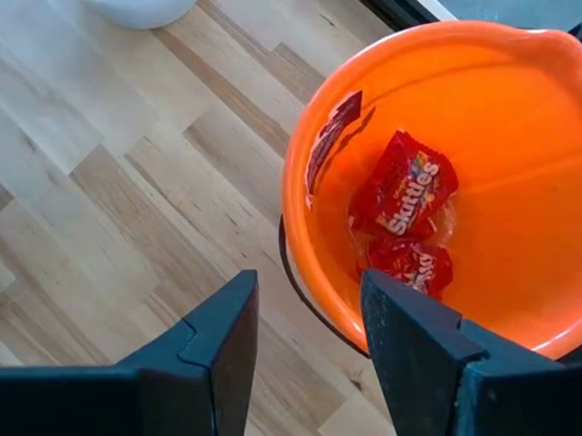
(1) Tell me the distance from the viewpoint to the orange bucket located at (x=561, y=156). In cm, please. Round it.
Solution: 21 cm
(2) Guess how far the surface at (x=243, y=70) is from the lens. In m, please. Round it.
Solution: 0.32 m
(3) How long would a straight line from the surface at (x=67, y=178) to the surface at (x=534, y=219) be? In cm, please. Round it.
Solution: 34 cm
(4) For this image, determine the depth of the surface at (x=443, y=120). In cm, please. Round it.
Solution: 26 cm
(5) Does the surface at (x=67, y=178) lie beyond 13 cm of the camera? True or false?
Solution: true
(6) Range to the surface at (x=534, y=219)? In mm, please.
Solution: 236 mm
